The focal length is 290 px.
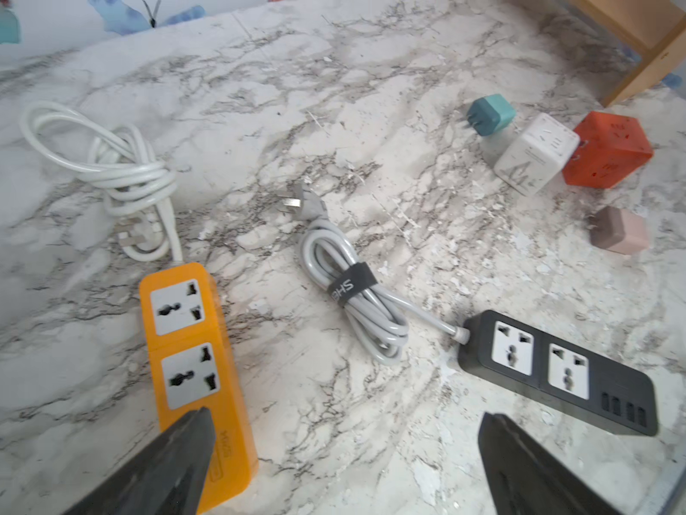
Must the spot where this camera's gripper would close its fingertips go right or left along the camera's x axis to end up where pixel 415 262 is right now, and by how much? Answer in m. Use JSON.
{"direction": "right", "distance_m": 0.074}

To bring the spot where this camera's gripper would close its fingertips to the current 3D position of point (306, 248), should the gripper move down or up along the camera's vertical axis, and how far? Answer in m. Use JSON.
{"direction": "up", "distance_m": 0.059}

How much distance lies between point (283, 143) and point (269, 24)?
0.214m

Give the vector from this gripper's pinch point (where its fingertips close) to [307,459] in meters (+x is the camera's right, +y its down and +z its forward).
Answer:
(-0.028, 0.093, 0.125)

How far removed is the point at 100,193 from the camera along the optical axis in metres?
0.288

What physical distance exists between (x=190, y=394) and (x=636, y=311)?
0.438 metres

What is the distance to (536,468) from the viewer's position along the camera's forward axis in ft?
0.219

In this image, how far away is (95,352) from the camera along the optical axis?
0.231 meters

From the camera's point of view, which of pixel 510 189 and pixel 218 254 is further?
pixel 510 189

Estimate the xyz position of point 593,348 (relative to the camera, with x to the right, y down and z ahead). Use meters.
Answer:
(0.249, 0.085, 0.285)

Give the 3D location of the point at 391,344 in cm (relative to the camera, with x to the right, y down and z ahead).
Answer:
(3.9, 6.6, 23.2)

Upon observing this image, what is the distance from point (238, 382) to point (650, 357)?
15.71 inches

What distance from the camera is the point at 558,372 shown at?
23.9 centimetres

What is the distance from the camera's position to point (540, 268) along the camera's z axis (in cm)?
31.6

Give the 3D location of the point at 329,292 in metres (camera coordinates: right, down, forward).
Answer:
(-0.011, 0.029, 0.250)

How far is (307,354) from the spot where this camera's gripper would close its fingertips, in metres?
0.161

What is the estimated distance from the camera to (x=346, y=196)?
12.69 inches

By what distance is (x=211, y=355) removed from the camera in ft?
0.691

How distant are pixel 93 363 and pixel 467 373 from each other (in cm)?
31.3

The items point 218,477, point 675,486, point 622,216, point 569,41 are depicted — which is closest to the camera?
point 218,477

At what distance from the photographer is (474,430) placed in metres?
0.242

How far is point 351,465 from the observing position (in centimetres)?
22.1

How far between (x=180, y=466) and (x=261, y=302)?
18.5 cm

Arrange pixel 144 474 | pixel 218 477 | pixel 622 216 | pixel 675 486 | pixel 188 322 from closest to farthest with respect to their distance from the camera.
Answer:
pixel 144 474
pixel 218 477
pixel 188 322
pixel 675 486
pixel 622 216

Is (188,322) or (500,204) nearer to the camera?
(188,322)

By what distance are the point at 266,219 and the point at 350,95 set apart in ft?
0.683

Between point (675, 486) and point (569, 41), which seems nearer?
point (675, 486)
